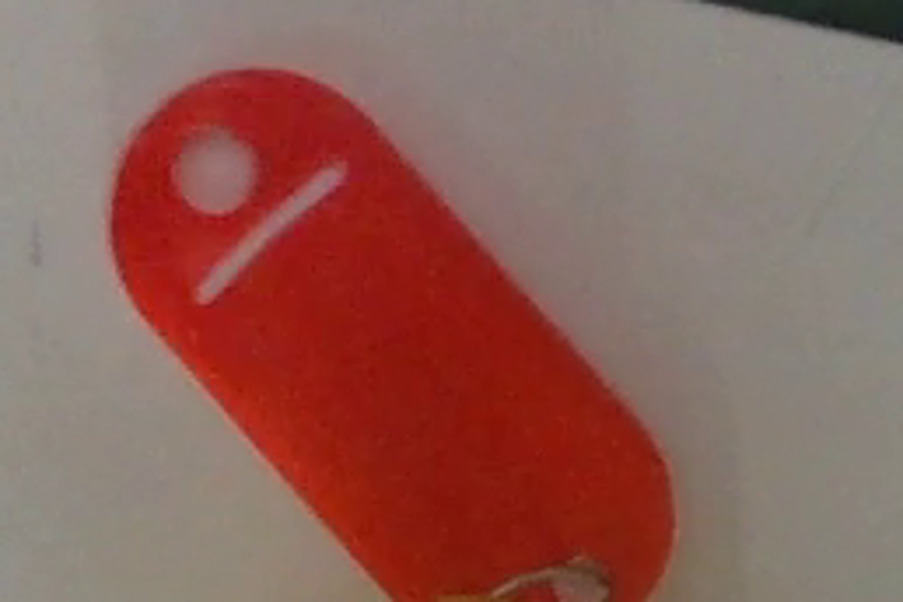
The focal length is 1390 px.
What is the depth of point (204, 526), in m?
0.102
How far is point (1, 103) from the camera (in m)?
0.101
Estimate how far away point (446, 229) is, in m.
0.098
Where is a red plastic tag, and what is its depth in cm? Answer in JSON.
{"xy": [292, 257], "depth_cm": 9.9}
